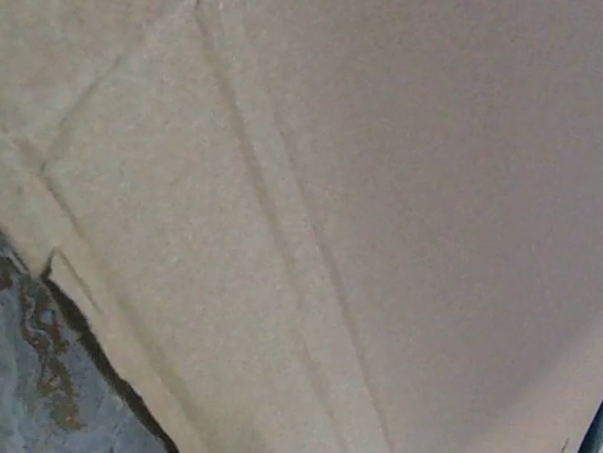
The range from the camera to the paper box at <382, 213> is 153 mm.
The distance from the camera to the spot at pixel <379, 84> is 143 mm.
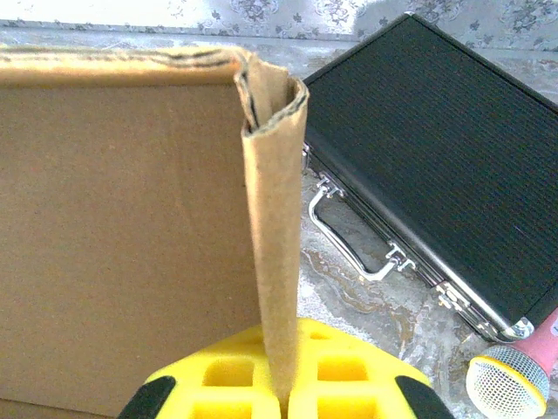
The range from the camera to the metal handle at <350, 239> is 345 mm.
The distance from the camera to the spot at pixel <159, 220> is 88 mm.
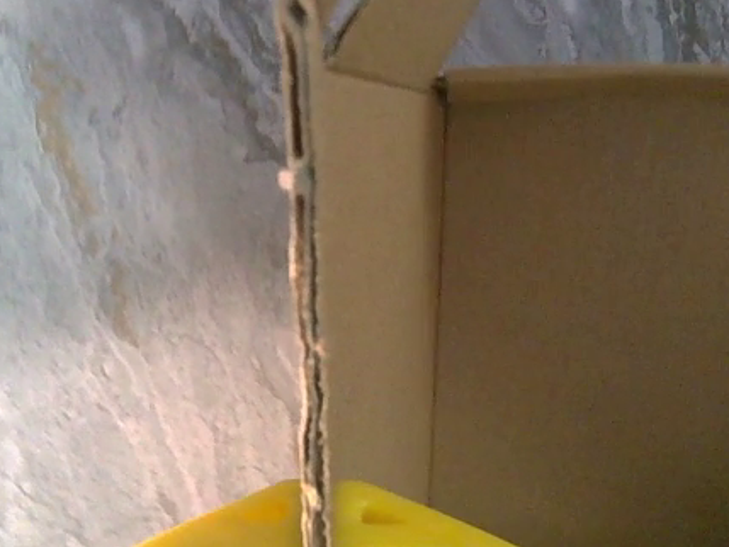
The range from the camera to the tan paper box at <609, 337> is 245 mm.
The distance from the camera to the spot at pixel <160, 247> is 264 mm.
